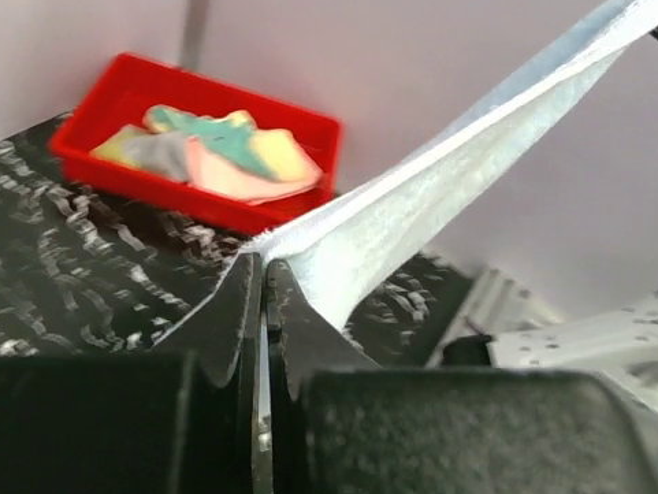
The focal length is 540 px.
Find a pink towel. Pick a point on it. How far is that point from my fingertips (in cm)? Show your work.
Where the fingertips would meet: pixel (266, 267), depth ~ 14.9 cm
Pink towel: pixel (214, 173), depth ~ 88.7 cm
Ahead = object depth - fingertip depth = 88.7 - 14.9 = 73.8 cm
Right of the fingertips ~ -9.6 cm
Down from the fingertips ~ -6.1 cm
Distance = sqrt(ahead**2 + right**2 + down**2) = sqrt(73.8**2 + (-9.6)**2 + (-6.1)**2) = 74.7 cm
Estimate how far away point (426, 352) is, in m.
0.80
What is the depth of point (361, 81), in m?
0.94
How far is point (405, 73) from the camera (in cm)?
89.1
